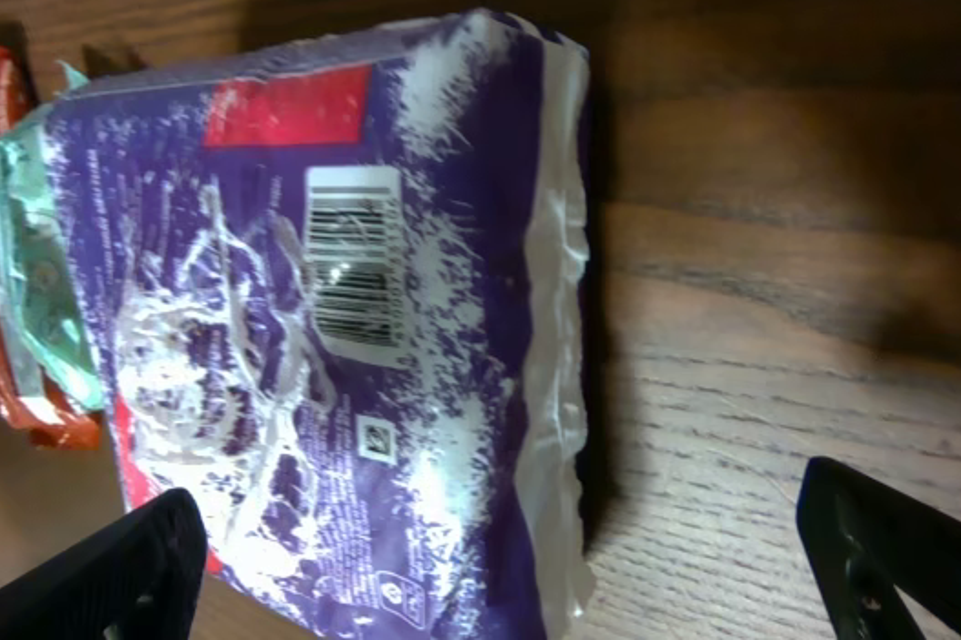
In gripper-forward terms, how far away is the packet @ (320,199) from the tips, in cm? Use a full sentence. The approach depth from the fingertips to the packet @ (320,199) is about 2.1 cm.
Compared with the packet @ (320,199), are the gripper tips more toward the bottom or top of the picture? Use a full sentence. The gripper tips are nearer the bottom of the picture than the packet @ (320,199).
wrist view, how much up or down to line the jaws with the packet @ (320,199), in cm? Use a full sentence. In the wrist camera image, the vertical offset of the packet @ (320,199) from the gripper's pointing line is 4.8 cm up.
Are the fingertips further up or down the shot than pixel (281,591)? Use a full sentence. The fingertips are further up in the shot.
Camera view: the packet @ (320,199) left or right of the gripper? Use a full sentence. With the gripper as reference, the packet @ (320,199) sits to the left.
